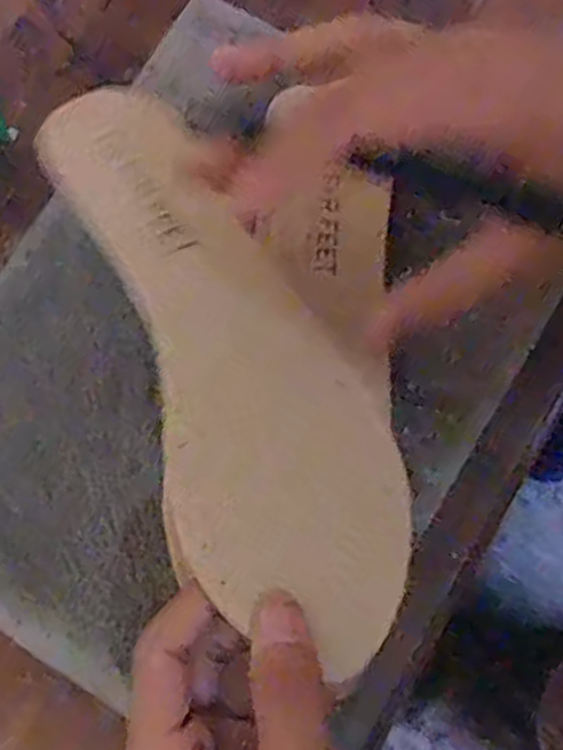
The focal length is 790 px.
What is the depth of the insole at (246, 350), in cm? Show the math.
Endpoints: (144, 93), (344, 685)
True size ≈ 21.8 cm
Apparent size = √((344 - 144)² + (685 - 93)²) = 625 px
Distance = focal length × true size / apparent size = 790 × 21.8 / 625 = 27.6 cm
